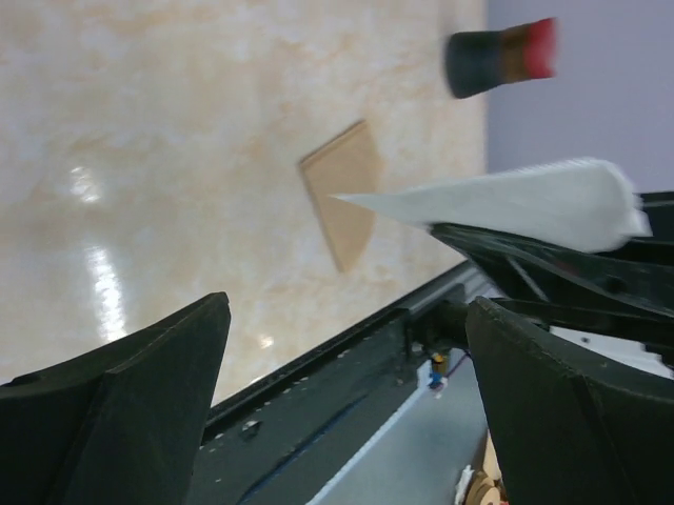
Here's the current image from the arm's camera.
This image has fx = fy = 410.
Project the fingertip-to-white filter seen at 532,207 vector onto the approach axis: how long is it?
Roughly 3.6 cm
Which way should I jog the tool to line it up with the white filter seen at 532,207, left or right?
Right
